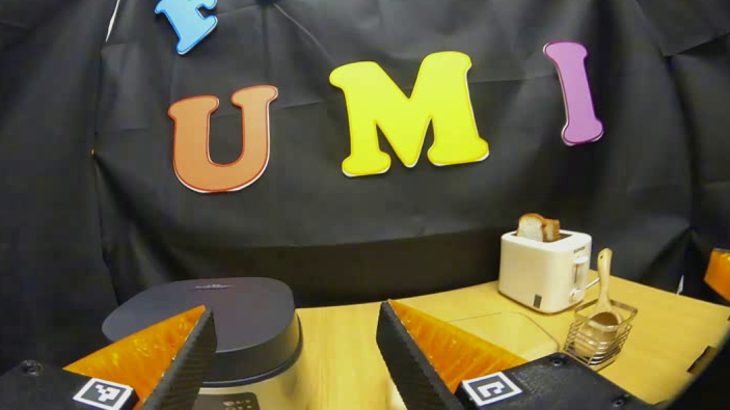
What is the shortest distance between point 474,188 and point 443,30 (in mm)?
433

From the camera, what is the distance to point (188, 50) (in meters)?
0.747

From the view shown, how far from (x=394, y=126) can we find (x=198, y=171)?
19.49 inches

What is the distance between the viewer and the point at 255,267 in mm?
754

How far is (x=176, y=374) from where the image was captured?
3.20 inches

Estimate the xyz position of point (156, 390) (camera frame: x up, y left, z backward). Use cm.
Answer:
(-6.6, 5.6, -6.8)

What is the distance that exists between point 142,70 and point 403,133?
786 mm

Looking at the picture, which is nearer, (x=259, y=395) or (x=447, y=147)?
(x=259, y=395)

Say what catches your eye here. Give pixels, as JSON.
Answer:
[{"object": "squat rice cooker", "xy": [228, 356]}, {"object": "square black-and-white marker tag", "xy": [103, 392]}]

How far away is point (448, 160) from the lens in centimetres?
70.9

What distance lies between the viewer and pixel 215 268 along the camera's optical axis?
2.493 feet

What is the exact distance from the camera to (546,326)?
0.495 m

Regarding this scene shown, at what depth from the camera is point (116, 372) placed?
7.0cm

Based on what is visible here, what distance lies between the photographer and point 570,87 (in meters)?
0.629

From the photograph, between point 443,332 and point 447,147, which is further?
point 447,147

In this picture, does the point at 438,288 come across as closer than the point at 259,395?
No

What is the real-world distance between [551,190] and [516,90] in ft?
0.904

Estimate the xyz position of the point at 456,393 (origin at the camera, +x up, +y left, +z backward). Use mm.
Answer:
(-64, -30, -81)
